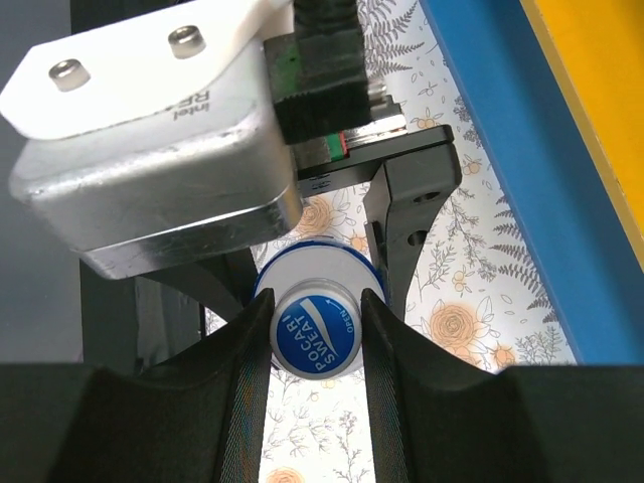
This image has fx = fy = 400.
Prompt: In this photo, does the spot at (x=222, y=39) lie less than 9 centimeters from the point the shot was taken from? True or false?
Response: true

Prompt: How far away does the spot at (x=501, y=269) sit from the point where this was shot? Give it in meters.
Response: 0.37

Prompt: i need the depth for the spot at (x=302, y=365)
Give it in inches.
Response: 5

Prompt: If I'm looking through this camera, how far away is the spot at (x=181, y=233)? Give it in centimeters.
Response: 7

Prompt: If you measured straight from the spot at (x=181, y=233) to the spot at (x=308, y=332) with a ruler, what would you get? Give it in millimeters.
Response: 66

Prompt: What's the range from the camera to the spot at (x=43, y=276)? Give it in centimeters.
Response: 39

